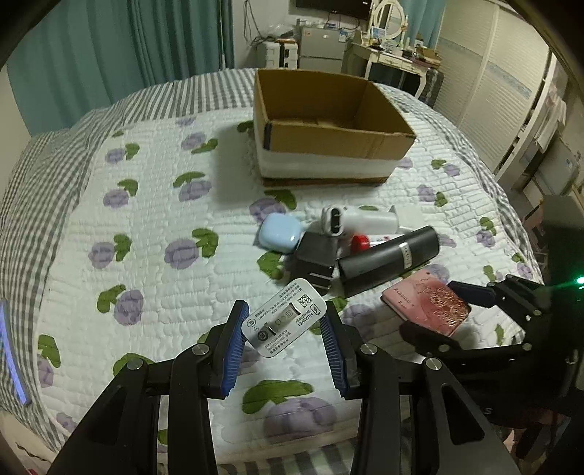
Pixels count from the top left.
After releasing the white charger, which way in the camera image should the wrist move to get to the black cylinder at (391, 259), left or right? Right.
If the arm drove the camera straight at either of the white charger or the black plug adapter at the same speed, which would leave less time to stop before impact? The white charger.
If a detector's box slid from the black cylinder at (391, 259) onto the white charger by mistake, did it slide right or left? Left.
